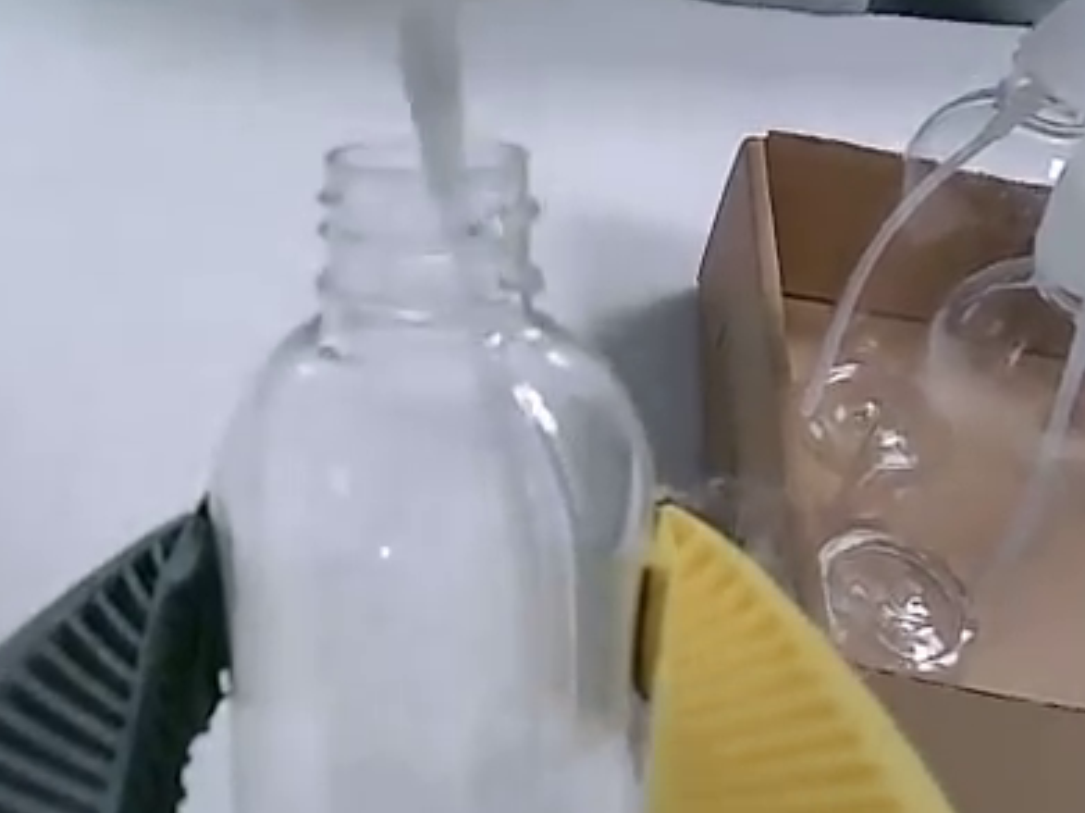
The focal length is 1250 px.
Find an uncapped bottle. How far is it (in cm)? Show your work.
Pixel: (423, 503)
Edges: (223, 545), (639, 545)
Apparent span = 639 - 223 = 416 px
Physical span: about 3.9 cm
Depth = focal length * physical span / apparent span = 1250 * 3.9 / 416 = 11.7 cm
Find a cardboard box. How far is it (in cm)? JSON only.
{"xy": [978, 767], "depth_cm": 22.8}
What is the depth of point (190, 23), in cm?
42.3
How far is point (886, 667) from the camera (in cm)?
26.7
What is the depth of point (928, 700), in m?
0.217
